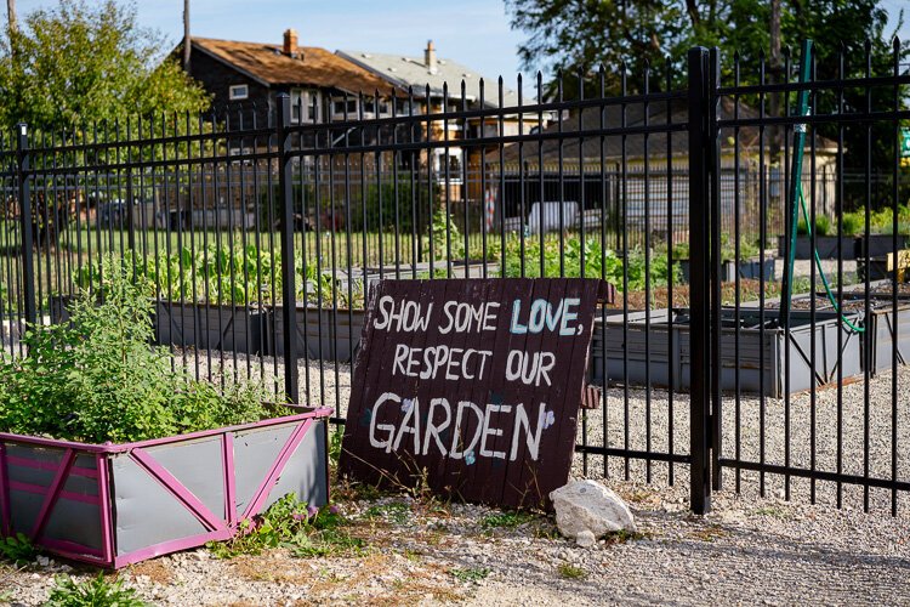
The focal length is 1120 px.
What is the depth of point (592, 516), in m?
5.074
